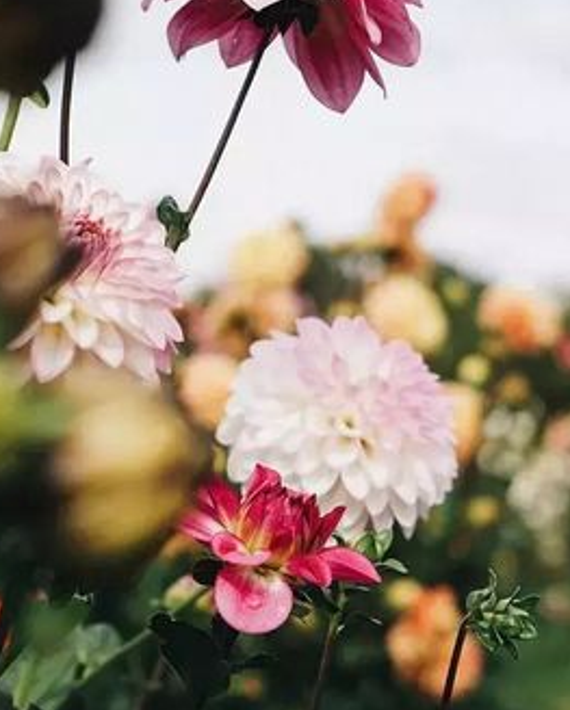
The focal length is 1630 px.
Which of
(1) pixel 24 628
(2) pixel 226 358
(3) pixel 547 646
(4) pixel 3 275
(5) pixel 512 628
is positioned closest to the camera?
(4) pixel 3 275

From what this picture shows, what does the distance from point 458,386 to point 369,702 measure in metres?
0.77

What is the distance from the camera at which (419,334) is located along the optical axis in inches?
100

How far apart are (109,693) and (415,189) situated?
150 cm

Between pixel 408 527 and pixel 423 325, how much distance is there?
178 centimetres

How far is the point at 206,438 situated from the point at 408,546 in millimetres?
2218

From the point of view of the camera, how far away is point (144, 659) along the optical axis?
1474 mm

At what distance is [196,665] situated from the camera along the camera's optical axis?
0.66 metres

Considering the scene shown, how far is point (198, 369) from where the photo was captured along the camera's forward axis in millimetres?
1919

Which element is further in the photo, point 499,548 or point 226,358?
point 499,548

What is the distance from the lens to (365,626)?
2395 millimetres

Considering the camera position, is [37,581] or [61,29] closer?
[61,29]

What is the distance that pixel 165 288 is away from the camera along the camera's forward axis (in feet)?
1.94

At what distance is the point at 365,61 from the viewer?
2.44 feet

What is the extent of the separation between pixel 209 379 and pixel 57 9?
151cm

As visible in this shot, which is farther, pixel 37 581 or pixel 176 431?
pixel 37 581

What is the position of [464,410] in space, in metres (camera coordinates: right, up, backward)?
(0.27, -0.08, -2.40)

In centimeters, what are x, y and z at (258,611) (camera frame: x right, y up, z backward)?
(-1, -10, -63)

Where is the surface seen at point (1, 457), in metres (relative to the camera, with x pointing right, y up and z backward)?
(-0.06, -0.02, -0.33)

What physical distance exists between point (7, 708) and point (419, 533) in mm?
1916

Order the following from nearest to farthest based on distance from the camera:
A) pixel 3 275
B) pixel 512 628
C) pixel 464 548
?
1. pixel 3 275
2. pixel 512 628
3. pixel 464 548

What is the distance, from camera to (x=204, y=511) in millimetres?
666

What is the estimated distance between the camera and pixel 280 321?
7.83 feet
